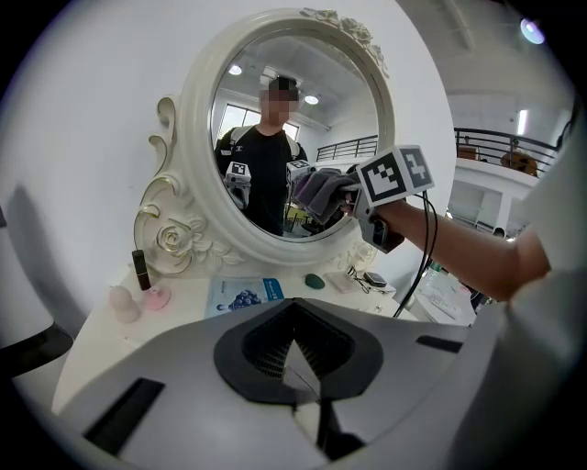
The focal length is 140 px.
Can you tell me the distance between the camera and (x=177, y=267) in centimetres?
21.7

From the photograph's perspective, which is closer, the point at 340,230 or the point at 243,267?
the point at 243,267

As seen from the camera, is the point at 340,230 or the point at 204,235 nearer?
the point at 204,235

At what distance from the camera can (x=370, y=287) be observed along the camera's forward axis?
0.372 meters

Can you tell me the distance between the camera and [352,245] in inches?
15.66

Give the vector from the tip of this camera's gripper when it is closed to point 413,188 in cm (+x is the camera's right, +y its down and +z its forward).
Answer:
(13.1, -10.5, 1.5)

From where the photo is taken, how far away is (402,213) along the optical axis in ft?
0.595

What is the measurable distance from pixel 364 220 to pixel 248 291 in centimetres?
25.2

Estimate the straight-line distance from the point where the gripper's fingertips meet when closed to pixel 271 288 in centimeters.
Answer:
19.6

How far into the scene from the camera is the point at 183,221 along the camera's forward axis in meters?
0.196

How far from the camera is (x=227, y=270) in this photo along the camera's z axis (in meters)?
0.267

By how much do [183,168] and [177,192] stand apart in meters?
0.038

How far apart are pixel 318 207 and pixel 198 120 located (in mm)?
252

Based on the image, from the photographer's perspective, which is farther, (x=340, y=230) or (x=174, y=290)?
(x=340, y=230)

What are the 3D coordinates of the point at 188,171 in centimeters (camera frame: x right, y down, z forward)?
(-15.7, -9.4, 17.0)

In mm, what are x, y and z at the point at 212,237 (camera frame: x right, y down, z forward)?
(-145, 7, 230)

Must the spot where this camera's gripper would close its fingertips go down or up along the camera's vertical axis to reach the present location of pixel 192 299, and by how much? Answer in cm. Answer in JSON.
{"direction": "down", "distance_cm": 6.4}

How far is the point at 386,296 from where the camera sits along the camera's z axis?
0.365 meters

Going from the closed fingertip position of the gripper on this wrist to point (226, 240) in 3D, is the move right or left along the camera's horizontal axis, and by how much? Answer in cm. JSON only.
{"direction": "left", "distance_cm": 13.1}

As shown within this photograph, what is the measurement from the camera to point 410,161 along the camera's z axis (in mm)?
125

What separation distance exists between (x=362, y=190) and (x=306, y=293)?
0.250m

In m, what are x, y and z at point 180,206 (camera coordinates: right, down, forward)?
(-0.185, -0.045, 0.190)

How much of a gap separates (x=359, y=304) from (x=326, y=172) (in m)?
0.337

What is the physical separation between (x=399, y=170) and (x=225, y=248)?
0.973 feet

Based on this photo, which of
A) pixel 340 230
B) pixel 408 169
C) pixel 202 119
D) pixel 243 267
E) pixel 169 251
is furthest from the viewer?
pixel 340 230

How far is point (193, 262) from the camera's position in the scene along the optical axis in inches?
9.04

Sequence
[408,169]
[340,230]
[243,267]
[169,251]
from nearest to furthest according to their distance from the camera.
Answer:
[408,169] → [169,251] → [243,267] → [340,230]
